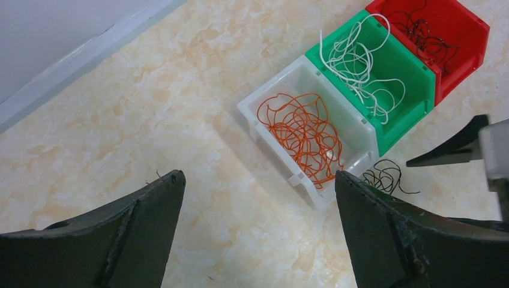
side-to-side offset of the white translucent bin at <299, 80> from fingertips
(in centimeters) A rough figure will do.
Right: 6 centimeters.
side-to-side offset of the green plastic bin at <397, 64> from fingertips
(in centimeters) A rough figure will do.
Right: 21 centimeters.
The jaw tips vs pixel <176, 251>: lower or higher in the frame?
Higher.
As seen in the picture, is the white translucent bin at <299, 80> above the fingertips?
Yes.
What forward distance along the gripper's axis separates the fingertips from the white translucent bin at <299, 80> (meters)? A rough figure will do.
Roughly 0.24 meters.
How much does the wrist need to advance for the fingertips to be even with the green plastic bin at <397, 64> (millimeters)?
Roughly 259 millimeters.
